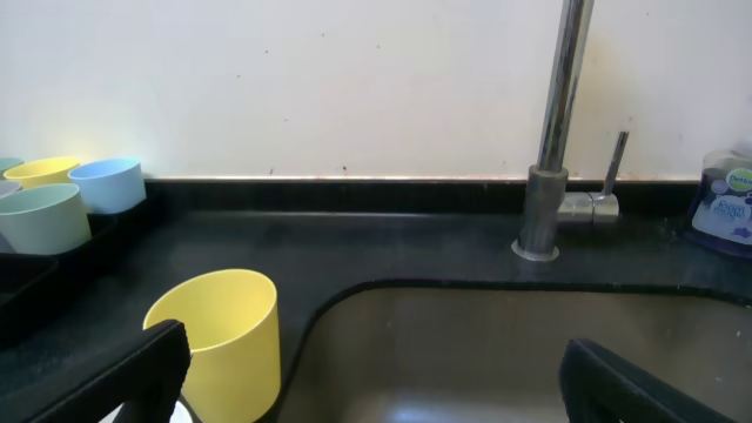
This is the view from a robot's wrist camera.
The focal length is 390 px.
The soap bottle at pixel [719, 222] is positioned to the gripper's right.
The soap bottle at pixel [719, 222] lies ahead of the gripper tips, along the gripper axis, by 24.4 centimeters.
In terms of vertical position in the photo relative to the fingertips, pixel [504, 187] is further up.
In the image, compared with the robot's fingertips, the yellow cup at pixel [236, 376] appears lower.
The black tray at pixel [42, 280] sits 30.9 centimeters from the camera.
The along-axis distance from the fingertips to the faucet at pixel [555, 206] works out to 23.2 centimeters.
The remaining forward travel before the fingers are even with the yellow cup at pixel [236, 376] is 4.9 centimeters.
